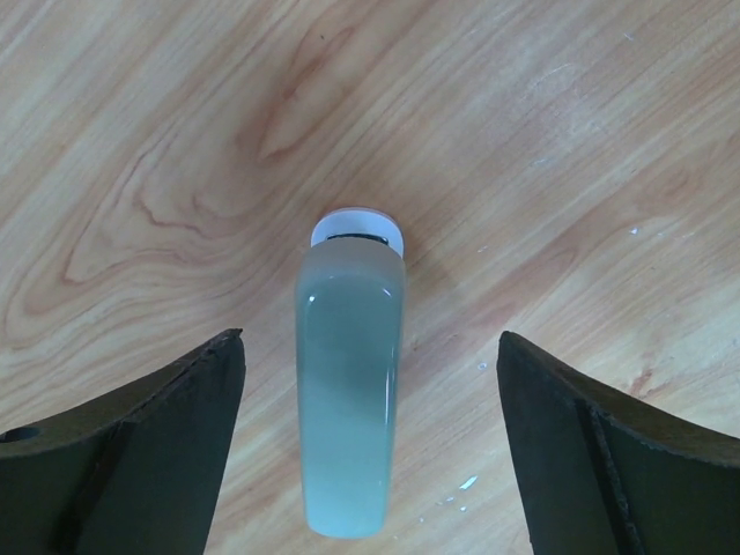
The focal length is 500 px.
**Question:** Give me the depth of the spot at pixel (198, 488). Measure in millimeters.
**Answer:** 109 mm.

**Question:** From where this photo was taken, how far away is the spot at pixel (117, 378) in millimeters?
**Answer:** 189 mm.

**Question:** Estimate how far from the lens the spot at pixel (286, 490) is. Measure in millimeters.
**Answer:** 205 mm.

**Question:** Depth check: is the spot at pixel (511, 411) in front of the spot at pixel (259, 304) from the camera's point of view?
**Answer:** Yes.

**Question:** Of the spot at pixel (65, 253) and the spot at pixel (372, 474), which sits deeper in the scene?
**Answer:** The spot at pixel (65, 253).

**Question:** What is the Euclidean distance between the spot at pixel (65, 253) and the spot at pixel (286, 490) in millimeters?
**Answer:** 124 mm.

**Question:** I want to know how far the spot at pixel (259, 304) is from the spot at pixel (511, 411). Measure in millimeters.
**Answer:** 92 mm.

